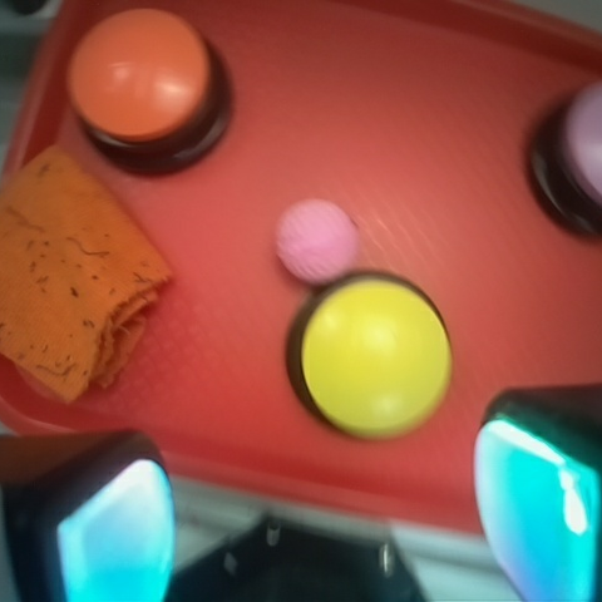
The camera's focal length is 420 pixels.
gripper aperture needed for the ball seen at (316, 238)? 4.3 cm
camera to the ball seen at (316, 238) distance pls 21.4 cm
